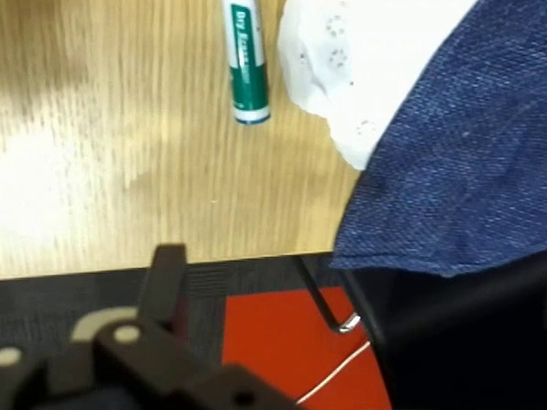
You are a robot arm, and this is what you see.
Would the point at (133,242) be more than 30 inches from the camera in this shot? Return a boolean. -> False
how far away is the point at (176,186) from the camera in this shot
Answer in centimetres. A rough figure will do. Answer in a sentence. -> Along the camera's viewing axis, the point at (176,186) is 38 centimetres out.
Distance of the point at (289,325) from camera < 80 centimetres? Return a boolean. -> False
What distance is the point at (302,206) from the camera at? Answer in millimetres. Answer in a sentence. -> The distance from the camera to the point at (302,206) is 408 millimetres.
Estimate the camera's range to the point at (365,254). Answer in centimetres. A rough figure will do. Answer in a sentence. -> The z-distance from the camera to the point at (365,254) is 43 centimetres.
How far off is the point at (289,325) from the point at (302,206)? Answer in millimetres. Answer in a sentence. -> Measured point to point, the point at (302,206) and the point at (289,325) are 1257 millimetres apart.
